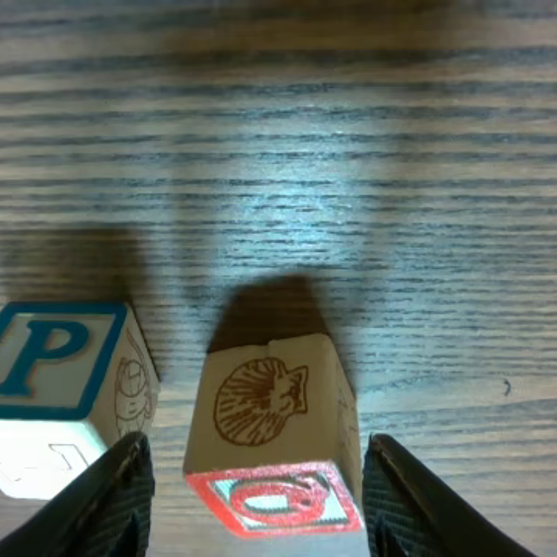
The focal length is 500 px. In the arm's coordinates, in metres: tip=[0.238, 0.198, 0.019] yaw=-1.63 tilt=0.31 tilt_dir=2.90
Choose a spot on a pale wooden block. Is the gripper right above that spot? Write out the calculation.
Pale wooden block: at (54, 392)
Going straight down, the gripper lands at: (254, 459)
Error right in the image ~ -0.037 m
Error up in the image ~ 0.011 m
Image right, in the arm's axes = (cos(yaw), sin(yaw)) = (cos(-1.63), sin(-1.63)) = (-0.059, -0.998)
Image up, in the arm's axes = (-sin(yaw), cos(yaw)) = (0.998, -0.059)
Move = error right * image right + error up * image up = -0.037 * (-0.059, -0.998) + 0.011 * (0.998, -0.059) = (0.013, 0.036) m
Target = tip + move = (0.238, 0.198) + (0.013, 0.036) = (0.251, 0.234) m
Distance to move = sqrt(0.013**2 + 0.036**2) = 0.038 m
Lined up (within 0.02 m)? 0.038 >= 0.02, so no
